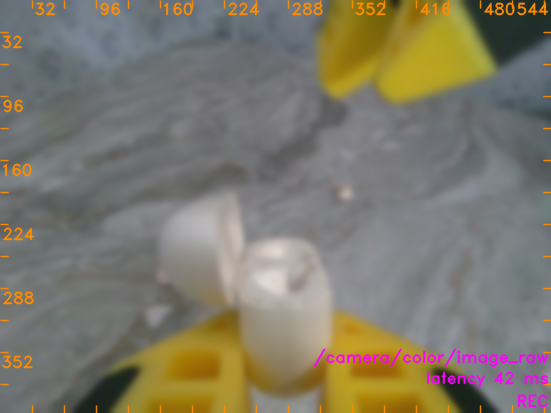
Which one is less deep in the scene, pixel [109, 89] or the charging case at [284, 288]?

The charging case at [284, 288]

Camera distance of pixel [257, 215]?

Roughly 35.8 centimetres

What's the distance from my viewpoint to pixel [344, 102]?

Roughly 56.0 centimetres

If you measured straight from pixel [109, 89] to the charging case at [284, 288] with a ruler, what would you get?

Roughly 59.5 centimetres

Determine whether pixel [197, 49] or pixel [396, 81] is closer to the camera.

Pixel [396, 81]

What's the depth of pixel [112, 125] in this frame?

Roughly 47.3 centimetres

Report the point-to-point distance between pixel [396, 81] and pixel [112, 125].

Roughly 45.0 centimetres

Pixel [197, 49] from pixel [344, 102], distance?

Roughly 35.0 centimetres

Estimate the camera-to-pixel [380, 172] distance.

Roughly 42.3 centimetres

